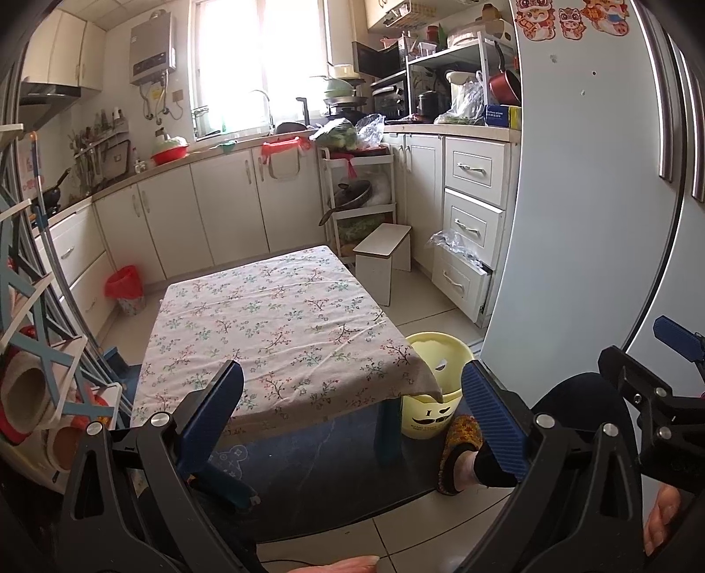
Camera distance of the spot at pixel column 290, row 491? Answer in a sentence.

The depth at the spot at pixel column 290, row 491 is 559mm.

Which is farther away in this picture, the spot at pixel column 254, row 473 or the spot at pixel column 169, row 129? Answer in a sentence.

For the spot at pixel column 254, row 473 versus the spot at pixel column 169, row 129, the deeper object is the spot at pixel column 169, row 129.

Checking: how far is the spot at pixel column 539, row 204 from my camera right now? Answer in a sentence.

By my estimate, the spot at pixel column 539, row 204 is 443mm from the camera.

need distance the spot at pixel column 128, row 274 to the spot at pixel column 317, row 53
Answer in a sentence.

A straight line from the spot at pixel column 128, row 274 to the spot at pixel column 317, row 53 would be 1990mm long.

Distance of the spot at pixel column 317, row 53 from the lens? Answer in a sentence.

The camera is separated from the spot at pixel column 317, row 53 by 1459mm.

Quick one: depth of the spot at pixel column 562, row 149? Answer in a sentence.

In this image, the depth of the spot at pixel column 562, row 149 is roughly 332mm.

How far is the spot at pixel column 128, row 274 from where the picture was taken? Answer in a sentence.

The depth of the spot at pixel column 128, row 274 is 1211mm.

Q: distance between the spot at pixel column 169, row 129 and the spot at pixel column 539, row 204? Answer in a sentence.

As the crow flies, the spot at pixel column 169, row 129 to the spot at pixel column 539, row 204 is 2152mm.

